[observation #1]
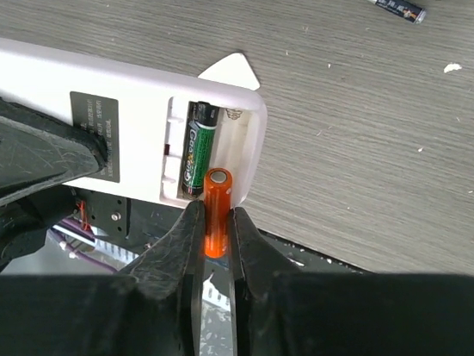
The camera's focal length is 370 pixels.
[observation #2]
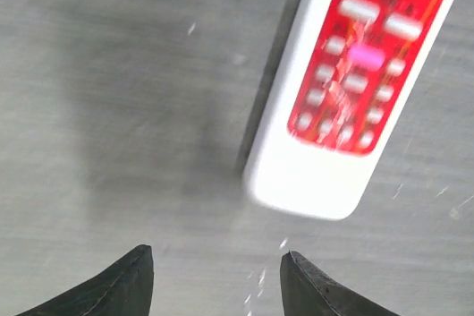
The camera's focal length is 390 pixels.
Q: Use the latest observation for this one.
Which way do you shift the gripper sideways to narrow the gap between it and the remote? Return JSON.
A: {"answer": "right"}
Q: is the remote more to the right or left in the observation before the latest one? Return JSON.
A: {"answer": "left"}
